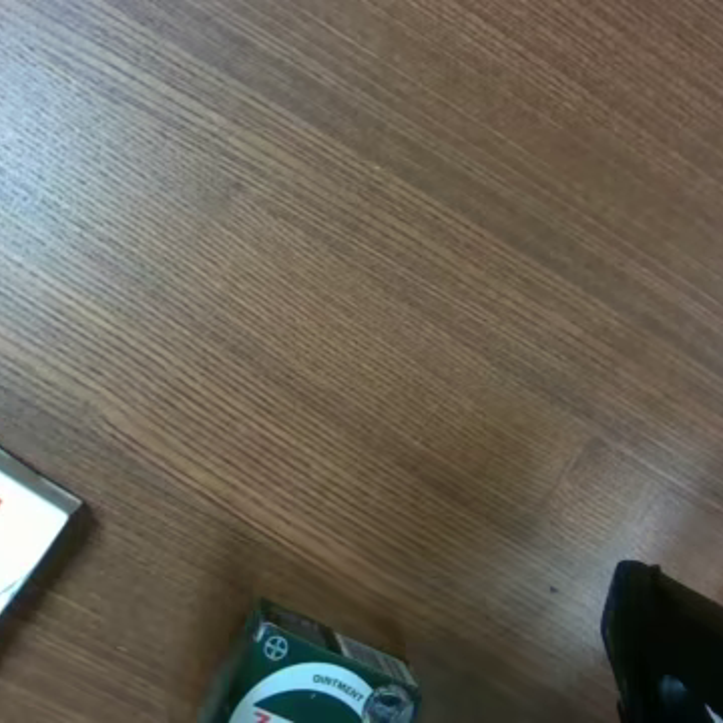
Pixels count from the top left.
How far do I need to slide sideways to line up with the green Zam-Buk box at (304, 675) in centimeters?
Right by 0.4 centimeters.

What up/down adjustment of the end effector, in its own frame, centers it on the green Zam-Buk box at (304, 675) in centimeters?
Down by 11.2 centimeters.

